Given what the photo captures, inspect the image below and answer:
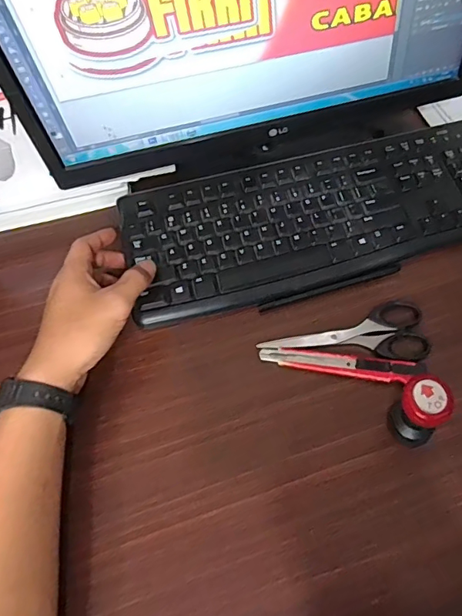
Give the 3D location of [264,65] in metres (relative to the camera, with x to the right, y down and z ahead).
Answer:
(0.030, -0.219, 0.385)

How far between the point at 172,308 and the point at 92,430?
0.391ft

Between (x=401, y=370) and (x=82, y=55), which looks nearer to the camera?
(x=82, y=55)

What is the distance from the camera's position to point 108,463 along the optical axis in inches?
16.04

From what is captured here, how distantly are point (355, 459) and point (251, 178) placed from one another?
294 millimetres

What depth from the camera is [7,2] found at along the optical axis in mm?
309

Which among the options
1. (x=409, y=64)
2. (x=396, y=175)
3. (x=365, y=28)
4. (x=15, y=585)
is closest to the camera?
(x=15, y=585)

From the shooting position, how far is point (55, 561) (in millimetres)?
353

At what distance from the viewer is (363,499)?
36.9 cm

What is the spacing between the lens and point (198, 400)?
0.423m

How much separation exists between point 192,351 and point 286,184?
0.200 m

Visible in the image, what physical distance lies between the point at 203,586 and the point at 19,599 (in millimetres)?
115

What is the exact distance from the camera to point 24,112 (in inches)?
14.92

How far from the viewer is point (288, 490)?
379 millimetres

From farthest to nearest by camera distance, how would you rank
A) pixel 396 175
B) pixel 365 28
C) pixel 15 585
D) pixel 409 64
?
pixel 396 175 → pixel 409 64 → pixel 365 28 → pixel 15 585

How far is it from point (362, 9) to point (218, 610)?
18.84 inches

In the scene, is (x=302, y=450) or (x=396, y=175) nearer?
(x=302, y=450)

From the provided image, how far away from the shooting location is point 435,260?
0.448 metres

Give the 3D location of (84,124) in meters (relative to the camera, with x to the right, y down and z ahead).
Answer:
(-0.127, -0.163, 0.401)

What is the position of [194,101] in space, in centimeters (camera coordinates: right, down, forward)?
(-3.3, -19.0, 40.2)

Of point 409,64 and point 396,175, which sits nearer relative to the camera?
point 409,64

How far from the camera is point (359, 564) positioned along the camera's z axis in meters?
0.357

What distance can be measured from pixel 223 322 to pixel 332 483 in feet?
0.540
